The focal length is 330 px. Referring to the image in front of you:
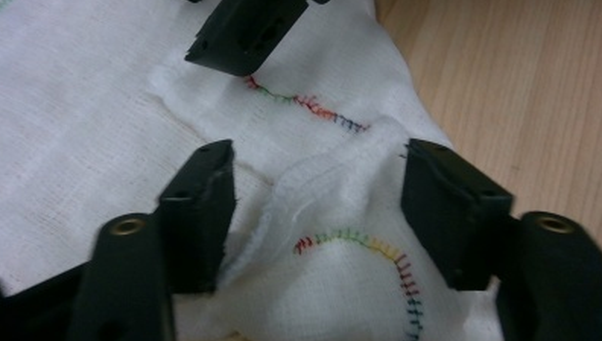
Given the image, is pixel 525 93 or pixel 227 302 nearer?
pixel 227 302

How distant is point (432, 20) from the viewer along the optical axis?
0.511 ft

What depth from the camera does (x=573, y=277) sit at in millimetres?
56

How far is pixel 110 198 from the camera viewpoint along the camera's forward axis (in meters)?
0.120

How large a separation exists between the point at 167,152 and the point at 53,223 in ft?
0.153

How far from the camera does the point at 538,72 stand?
146 millimetres

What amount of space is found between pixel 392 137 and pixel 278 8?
54mm

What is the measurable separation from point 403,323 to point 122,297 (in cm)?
6.8

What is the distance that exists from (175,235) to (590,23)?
0.667 feet

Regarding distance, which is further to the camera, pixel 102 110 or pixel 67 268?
pixel 102 110

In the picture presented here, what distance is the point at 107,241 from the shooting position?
64 mm

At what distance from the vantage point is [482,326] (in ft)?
0.290

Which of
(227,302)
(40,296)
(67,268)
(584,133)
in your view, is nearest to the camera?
(40,296)

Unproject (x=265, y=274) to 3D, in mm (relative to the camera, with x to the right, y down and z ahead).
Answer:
(-9, 28, 87)

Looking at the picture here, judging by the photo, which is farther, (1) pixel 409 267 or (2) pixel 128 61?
(2) pixel 128 61

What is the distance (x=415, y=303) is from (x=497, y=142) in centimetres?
8.0

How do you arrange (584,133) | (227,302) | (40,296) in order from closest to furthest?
(40,296) < (227,302) < (584,133)

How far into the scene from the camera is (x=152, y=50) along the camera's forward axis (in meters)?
0.145

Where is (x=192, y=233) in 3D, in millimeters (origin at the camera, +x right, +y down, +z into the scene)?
(-24, 14, 71)

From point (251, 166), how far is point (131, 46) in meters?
0.084

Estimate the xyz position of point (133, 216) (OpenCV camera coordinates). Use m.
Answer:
(-0.036, 0.010, 0.071)

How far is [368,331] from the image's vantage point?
0.280ft

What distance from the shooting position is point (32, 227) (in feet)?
0.381
